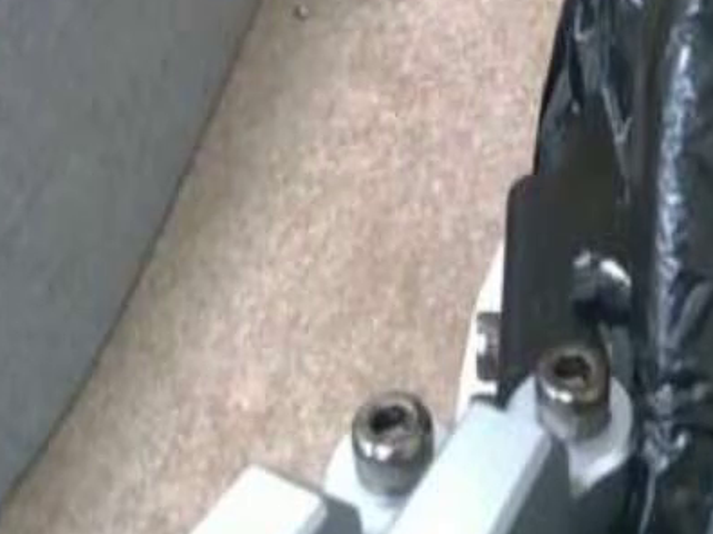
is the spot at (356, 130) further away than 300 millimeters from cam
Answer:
yes
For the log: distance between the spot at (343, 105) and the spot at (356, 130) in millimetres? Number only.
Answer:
21
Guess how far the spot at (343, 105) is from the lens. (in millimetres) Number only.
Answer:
591
